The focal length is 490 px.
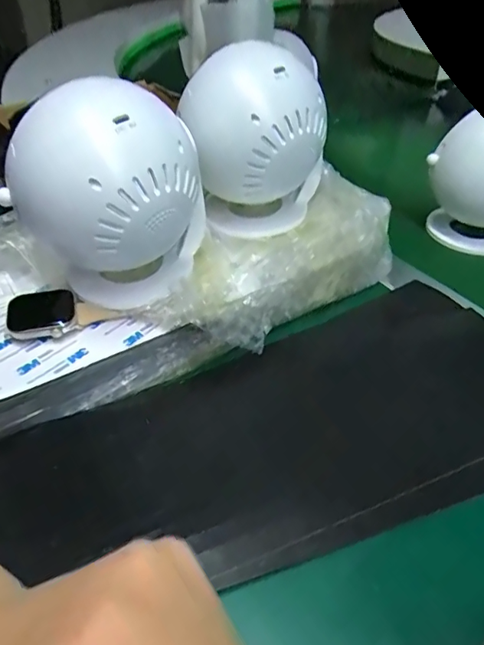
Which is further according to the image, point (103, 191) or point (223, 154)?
point (223, 154)

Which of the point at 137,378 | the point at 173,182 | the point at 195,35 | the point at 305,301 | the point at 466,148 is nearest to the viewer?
the point at 173,182

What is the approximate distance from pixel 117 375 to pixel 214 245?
119mm

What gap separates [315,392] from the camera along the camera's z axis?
378 millimetres

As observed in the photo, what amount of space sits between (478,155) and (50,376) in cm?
36.9

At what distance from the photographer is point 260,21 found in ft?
1.514

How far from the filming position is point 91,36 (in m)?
0.948

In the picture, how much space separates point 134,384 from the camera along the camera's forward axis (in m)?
0.314

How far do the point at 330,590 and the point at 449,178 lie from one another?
344mm

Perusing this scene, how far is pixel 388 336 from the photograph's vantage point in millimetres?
378

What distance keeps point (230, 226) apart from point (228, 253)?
34 mm

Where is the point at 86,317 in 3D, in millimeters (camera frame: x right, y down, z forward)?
(-100, -3, 315)

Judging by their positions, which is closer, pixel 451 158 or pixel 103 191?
pixel 103 191

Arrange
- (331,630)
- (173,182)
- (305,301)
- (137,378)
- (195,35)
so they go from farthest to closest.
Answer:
(195,35), (305,301), (137,378), (173,182), (331,630)

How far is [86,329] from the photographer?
313 mm

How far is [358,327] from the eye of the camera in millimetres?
386

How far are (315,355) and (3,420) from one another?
22.0 cm

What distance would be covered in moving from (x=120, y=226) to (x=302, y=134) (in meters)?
0.142

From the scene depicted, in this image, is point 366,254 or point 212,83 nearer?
point 212,83

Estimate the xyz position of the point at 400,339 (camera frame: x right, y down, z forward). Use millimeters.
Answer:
(120, 13, 374)

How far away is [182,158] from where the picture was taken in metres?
0.276

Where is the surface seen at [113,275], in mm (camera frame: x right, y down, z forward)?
(-85, -31, 327)

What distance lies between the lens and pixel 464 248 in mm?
476
